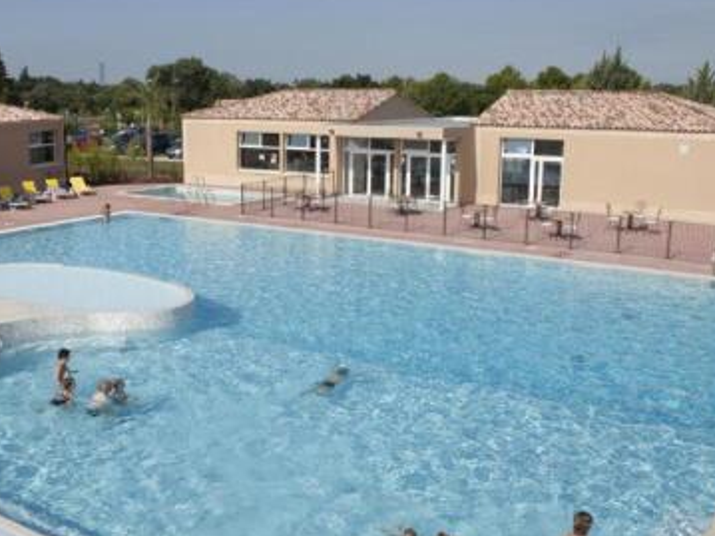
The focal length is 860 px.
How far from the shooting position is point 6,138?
1260 inches

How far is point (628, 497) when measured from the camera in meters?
11.0

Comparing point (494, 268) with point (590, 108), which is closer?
point (494, 268)

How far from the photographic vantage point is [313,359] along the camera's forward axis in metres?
15.4

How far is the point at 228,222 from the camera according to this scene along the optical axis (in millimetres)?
28211

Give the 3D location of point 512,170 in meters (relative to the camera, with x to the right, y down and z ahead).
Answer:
(5.53, -3.52, 31.85)

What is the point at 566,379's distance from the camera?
15.1 metres

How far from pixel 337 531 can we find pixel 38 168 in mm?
28059

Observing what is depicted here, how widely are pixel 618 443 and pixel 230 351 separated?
680cm

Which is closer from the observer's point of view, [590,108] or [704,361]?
[704,361]

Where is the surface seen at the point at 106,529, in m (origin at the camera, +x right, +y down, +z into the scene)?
(-2.88, 3.00, 9.57)

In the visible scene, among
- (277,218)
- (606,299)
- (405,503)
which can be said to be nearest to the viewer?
(405,503)

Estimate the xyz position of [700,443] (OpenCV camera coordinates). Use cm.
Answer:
(471, 244, 1254)

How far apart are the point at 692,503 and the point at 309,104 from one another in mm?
27214

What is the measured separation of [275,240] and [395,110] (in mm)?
13185

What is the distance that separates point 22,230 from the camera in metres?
26.1

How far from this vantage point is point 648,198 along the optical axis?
2947cm

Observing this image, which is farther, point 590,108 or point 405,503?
point 590,108

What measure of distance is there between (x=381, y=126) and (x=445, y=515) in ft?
75.5

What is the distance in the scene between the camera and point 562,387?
1469cm

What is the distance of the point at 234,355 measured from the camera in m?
15.5

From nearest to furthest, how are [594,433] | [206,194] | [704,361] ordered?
1. [594,433]
2. [704,361]
3. [206,194]

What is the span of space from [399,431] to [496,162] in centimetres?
2056
